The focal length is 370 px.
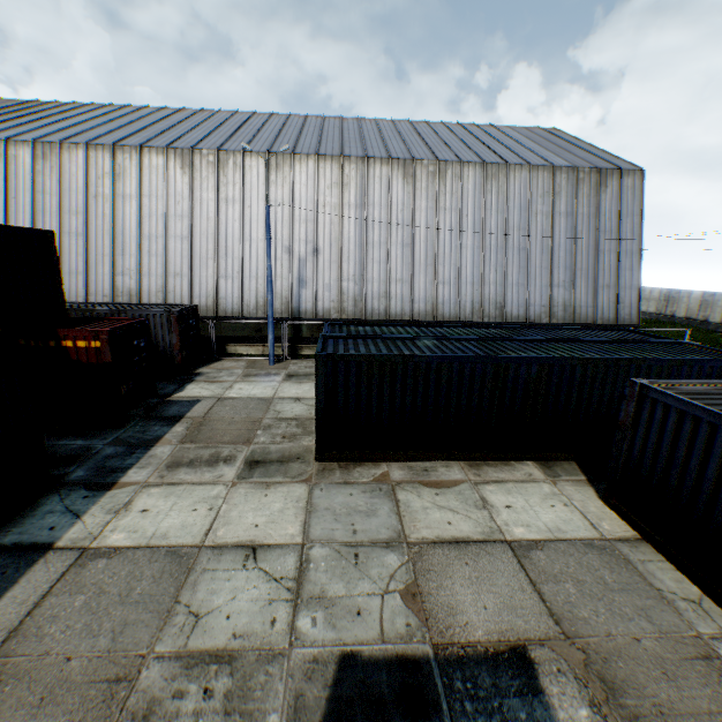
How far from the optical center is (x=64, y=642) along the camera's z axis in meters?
5.12

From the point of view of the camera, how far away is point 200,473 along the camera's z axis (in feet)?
30.4

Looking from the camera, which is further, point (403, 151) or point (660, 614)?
point (403, 151)

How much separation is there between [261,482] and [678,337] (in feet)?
122

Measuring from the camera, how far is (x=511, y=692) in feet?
15.5

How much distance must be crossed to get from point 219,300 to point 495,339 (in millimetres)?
16114

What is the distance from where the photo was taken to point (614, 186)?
23.0 meters

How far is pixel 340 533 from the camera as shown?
7.38 metres

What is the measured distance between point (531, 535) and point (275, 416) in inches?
333

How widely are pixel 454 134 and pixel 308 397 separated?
2478cm

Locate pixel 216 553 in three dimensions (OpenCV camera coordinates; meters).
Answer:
(-2.66, 3.51, 6.78)

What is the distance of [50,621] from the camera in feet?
17.8

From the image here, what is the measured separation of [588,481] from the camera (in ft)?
31.1

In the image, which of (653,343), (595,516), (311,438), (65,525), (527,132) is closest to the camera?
(65,525)

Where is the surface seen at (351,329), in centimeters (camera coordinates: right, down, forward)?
(-37, -117, 1343)

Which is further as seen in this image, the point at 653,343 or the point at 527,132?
the point at 527,132

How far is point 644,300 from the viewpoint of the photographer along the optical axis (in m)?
43.6

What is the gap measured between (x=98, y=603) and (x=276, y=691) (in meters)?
3.21

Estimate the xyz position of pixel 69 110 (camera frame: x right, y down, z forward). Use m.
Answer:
(-21.70, -18.69, 27.13)

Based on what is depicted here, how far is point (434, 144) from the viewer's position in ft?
82.9

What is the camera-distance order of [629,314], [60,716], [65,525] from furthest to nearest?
1. [629,314]
2. [65,525]
3. [60,716]

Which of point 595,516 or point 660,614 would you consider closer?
point 660,614

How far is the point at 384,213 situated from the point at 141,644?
852 inches
